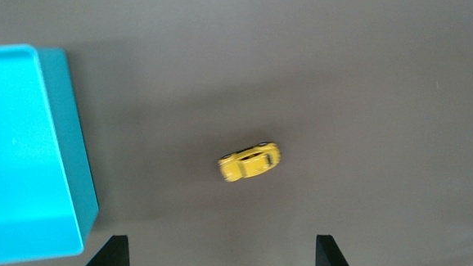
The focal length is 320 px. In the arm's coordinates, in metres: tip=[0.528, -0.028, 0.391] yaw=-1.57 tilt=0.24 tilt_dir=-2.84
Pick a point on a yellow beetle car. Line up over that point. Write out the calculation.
Yellow beetle car: pixel (249, 162)
Going straight down, the gripper lands at: (218, 85)
Gap right in the picture ≈ 0.044 m
Gap up in the picture ≈ -0.121 m
Picture right, in the arm's axes = (cos(yaw), sin(yaw)) = (cos(-1.57), sin(-1.57)) = (0.001, -1.000)
Picture up, in the arm's axes = (-sin(yaw), cos(yaw)) = (1.000, 0.001)
Move = gap right * picture right + gap up * picture up = 0.044 * (0.001, -1.000) + (-0.121) * (1.000, 0.001) = (-0.121, -0.044) m
New position = tip + move = (0.528, -0.028) + (-0.121, -0.044) = (0.407, -0.072) m
Length of the move = sqrt((-0.121)^2 + (-0.044)^2) = 0.129 m
Lined up to begin with (within 0.02 m)? 0.129 >= 0.02, so no
